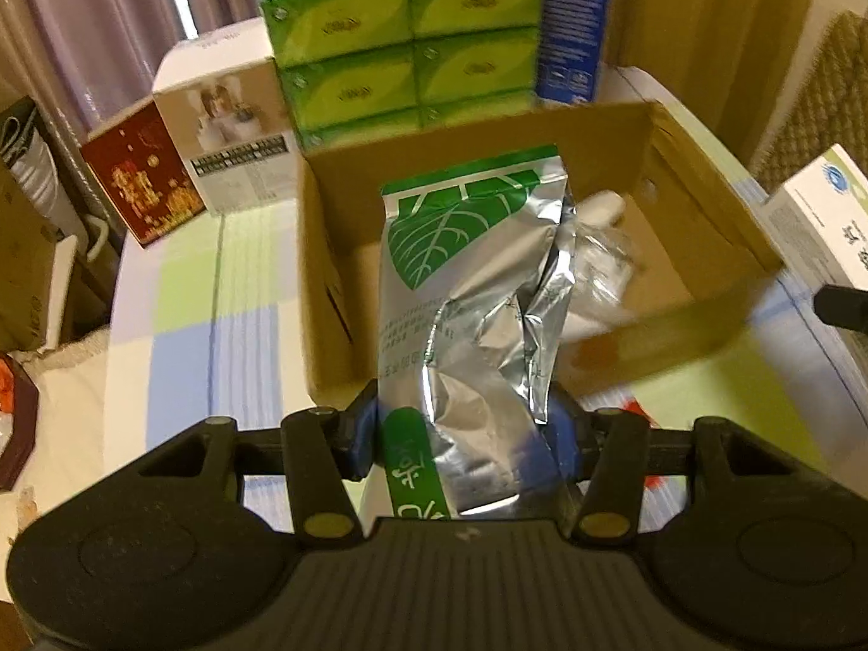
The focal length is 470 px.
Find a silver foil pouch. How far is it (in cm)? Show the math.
Location: (478, 241)
Endpoints: (379, 331), (560, 333)
Apparent size = √((560 − 379)² + (333 − 331)²) = 181 px
Physical size ≈ 5.3 cm
Depth = focal length × physical size / apparent size = 470 × 5.3 / 181 = 13.8 cm
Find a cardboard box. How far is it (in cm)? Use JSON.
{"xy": [218, 95], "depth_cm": 39.2}
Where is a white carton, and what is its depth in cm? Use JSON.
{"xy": [829, 223], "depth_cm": 16.5}
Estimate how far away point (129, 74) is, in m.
1.071
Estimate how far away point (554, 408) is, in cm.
11.8
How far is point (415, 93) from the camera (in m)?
0.472
